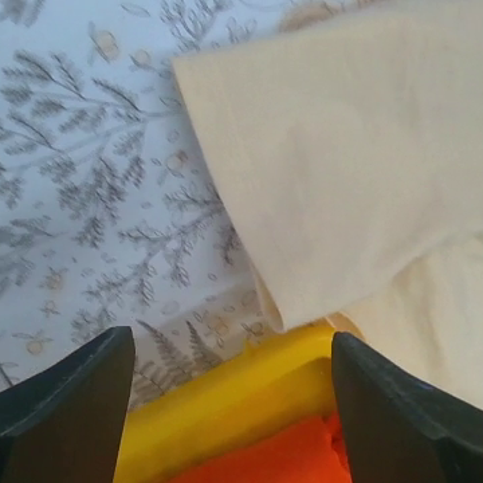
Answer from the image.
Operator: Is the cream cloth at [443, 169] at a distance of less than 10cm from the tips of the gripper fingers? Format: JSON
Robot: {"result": false}
